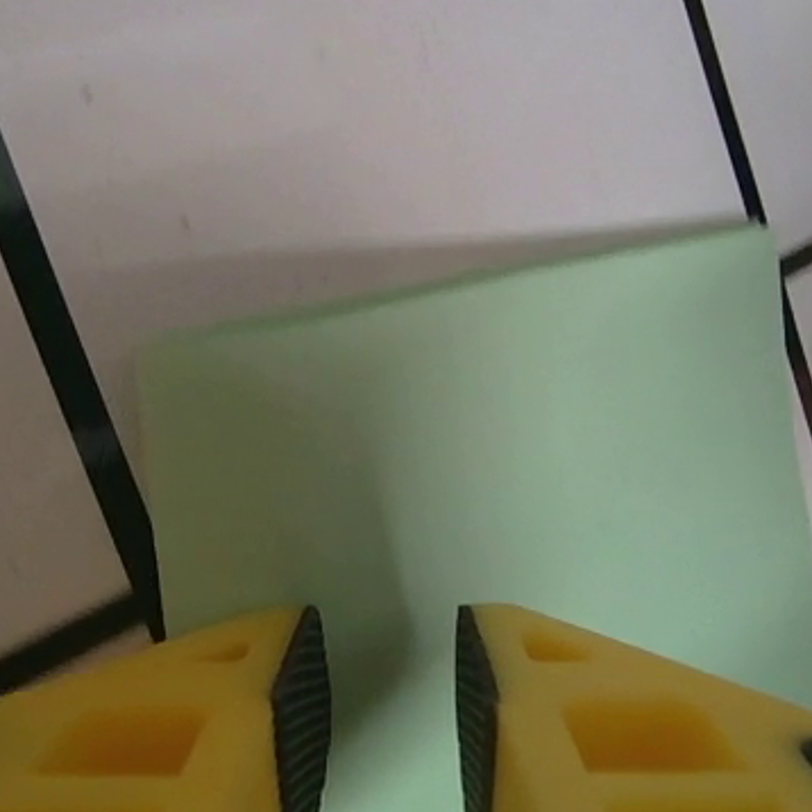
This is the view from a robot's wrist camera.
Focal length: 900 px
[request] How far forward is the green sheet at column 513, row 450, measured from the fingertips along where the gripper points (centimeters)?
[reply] Roughly 2.2 centimeters ahead of the tips.
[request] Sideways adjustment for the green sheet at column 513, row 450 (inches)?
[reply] Something like 0.6 inches to the right.
